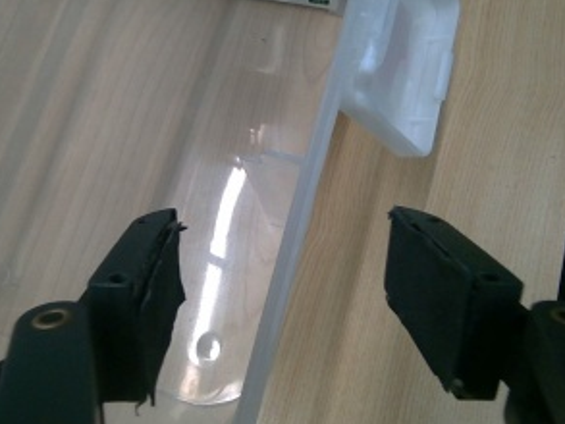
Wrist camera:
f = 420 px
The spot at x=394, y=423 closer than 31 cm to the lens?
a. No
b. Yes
b
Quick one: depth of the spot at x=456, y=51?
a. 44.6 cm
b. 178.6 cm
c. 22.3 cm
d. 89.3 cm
c
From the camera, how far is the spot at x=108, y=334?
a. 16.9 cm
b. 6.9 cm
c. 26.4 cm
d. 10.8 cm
b
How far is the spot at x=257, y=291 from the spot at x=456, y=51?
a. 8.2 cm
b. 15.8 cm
b
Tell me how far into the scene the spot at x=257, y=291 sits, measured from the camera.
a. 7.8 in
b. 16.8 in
a
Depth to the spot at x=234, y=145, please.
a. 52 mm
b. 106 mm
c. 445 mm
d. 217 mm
d
